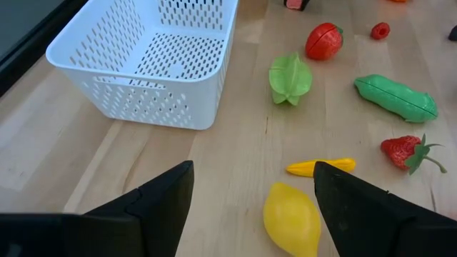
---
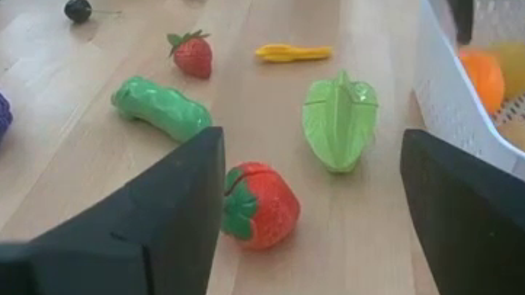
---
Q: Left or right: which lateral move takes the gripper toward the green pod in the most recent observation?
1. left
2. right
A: 1
